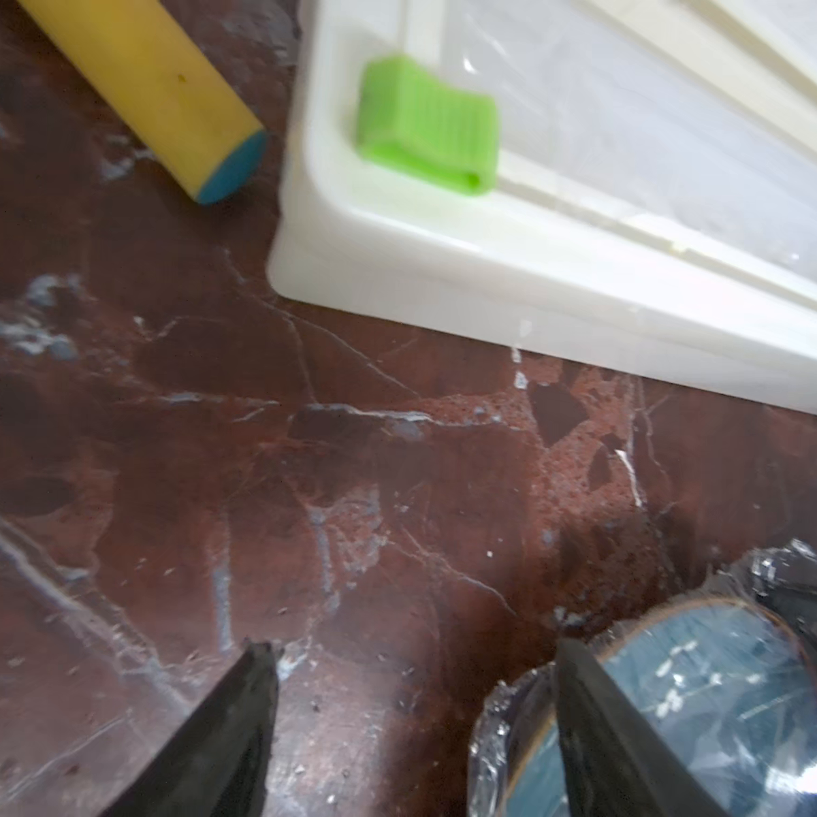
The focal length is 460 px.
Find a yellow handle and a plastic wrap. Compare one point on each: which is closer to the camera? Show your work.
Yellow handle: at (124, 41), depth ≈ 10.0 cm
Plastic wrap: at (705, 662), depth ≈ 16.3 cm
Comparison: 10.0 < 16.3
Answer: yellow handle
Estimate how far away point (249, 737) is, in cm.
7.0
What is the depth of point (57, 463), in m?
0.116
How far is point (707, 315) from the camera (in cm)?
10.3
